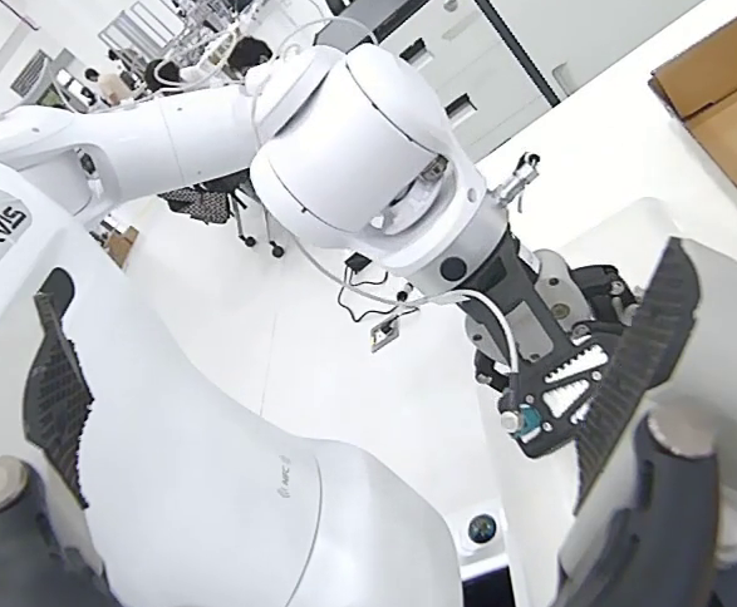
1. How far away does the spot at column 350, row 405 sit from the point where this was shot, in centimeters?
208.6cm.
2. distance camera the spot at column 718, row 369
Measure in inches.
3.1in.
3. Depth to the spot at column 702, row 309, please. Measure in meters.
0.084m.
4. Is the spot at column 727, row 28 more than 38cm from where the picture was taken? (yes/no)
Yes.
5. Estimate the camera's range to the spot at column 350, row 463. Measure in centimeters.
57.0cm.
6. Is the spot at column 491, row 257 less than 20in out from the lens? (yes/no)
Yes.
